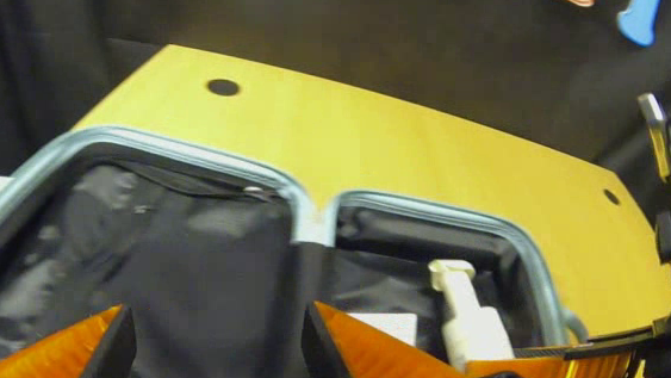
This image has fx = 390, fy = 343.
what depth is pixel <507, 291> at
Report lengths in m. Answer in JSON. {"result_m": 0.353}
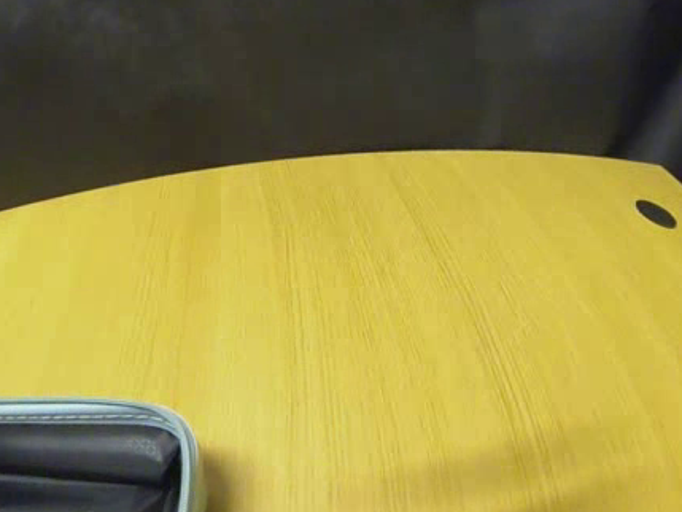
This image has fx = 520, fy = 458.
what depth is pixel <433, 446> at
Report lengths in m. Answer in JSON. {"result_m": 0.298}
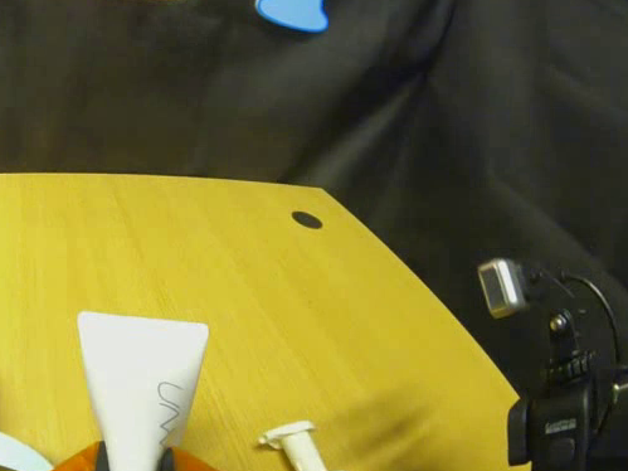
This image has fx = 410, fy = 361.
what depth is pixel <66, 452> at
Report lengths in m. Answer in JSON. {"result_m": 0.196}
